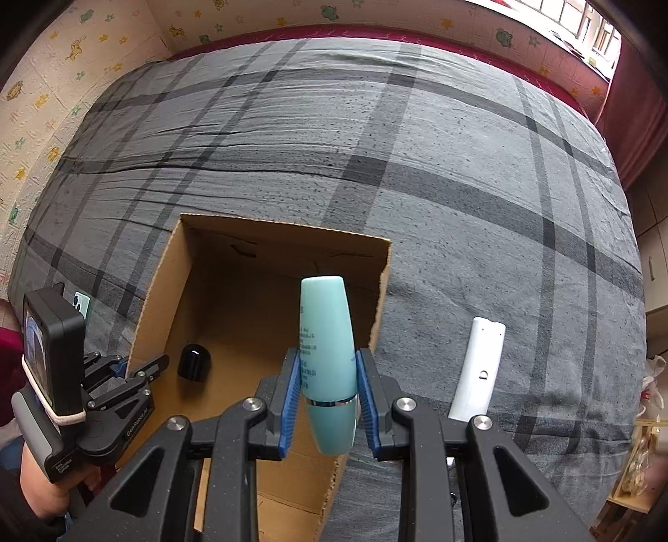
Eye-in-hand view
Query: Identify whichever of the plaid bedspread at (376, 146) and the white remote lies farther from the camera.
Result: plaid bedspread
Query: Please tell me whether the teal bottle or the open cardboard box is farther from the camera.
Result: open cardboard box
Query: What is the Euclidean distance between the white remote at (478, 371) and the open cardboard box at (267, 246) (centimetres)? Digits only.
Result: 26
